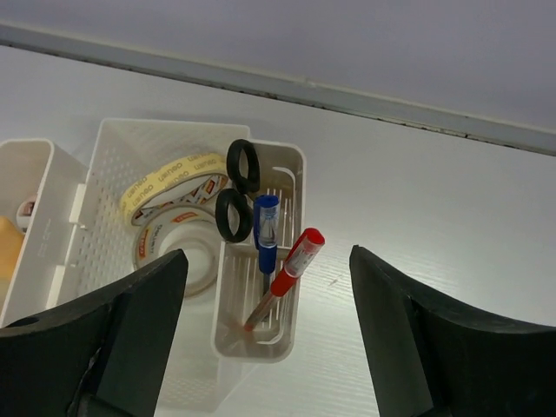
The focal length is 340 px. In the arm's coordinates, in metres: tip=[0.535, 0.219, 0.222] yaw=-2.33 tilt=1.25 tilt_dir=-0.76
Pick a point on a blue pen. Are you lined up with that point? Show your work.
Blue pen: pixel (267, 204)
Where the gripper would land, going straight down: (272, 278)
Offset right in the picture ≈ -0.001 m
Offset up in the picture ≈ 0.028 m
Picture right, in the arm's axes = (cos(yaw), sin(yaw)) = (cos(-2.33), sin(-2.33)) = (-0.688, -0.725)
Picture up, in the arm's axes = (-sin(yaw), cos(yaw)) = (0.725, -0.688)
Move = offset right * picture right + offset up * picture up = -0.001 * (-0.688, -0.725) + 0.028 * (0.725, -0.688) = (0.021, -0.019) m
New position = tip + move = (0.535, 0.219) + (0.021, -0.019) = (0.556, 0.200) m
Distance to move = sqrt(0.021^2 + (-0.019)^2) = 0.028 m
Lined up (within 0.02 m)? 0.028 >= 0.02, so no
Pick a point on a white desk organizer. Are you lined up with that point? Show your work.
White desk organizer: pixel (78, 243)
Where the gripper would land, going straight down: (272, 278)
Offset right in the picture ≈ -0.139 m
Offset up in the picture ≈ 0.031 m
Picture right, in the arm's axes = (cos(yaw), sin(yaw)) = (cos(-2.33), sin(-2.33)) = (-0.688, -0.725)
Picture up, in the arm's axes = (-sin(yaw), cos(yaw)) = (0.725, -0.688)
Move = offset right * picture right + offset up * picture up = -0.139 * (-0.688, -0.725) + 0.031 * (0.725, -0.688) = (0.118, 0.079) m
New position = tip + move = (0.535, 0.219) + (0.118, 0.079) = (0.653, 0.298) m
Distance to move = sqrt(0.118^2 + 0.079^2) = 0.142 m
Lined up (within 0.02 m)? 0.142 >= 0.02, so no
